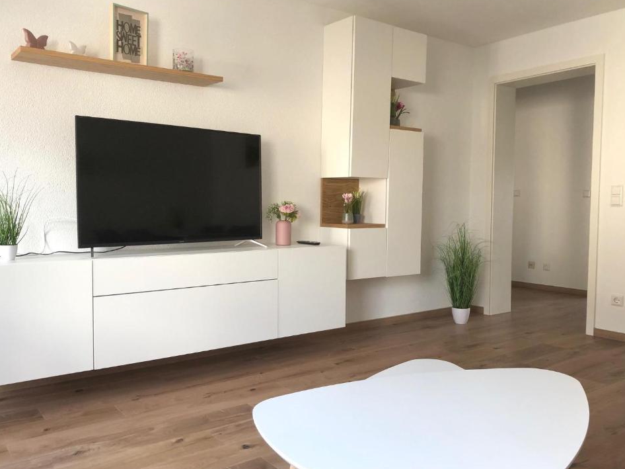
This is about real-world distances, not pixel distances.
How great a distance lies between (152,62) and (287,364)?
1990 mm

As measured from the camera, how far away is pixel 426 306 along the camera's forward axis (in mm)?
4956

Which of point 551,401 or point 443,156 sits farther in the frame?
point 443,156

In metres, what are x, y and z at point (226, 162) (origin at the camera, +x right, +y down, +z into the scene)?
(-0.53, -0.44, 3.47)

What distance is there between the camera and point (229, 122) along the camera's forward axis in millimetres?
3654

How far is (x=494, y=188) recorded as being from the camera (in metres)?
5.01

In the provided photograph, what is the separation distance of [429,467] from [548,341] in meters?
3.22

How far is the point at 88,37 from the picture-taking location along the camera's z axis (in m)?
3.09

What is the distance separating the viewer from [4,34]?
2.85m

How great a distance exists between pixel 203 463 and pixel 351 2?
3211 millimetres

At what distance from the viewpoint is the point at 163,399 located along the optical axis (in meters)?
2.83

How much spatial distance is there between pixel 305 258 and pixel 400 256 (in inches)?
37.8

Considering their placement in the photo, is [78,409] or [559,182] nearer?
[78,409]

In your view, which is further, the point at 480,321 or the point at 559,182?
the point at 559,182

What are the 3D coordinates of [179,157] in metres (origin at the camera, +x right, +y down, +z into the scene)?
(-0.77, -0.44, 3.25)

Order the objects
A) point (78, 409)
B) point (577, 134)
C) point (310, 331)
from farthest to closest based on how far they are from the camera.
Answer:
point (577, 134) → point (310, 331) → point (78, 409)

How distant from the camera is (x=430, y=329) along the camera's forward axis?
14.8ft

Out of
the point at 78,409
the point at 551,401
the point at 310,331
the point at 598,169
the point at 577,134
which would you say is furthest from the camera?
the point at 577,134

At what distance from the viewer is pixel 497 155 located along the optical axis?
16.5 ft

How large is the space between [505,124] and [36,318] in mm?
4124

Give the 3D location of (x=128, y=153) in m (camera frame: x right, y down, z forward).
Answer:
(-1.00, -0.44, 3.05)

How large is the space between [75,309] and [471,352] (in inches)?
99.5

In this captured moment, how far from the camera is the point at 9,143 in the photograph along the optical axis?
289cm
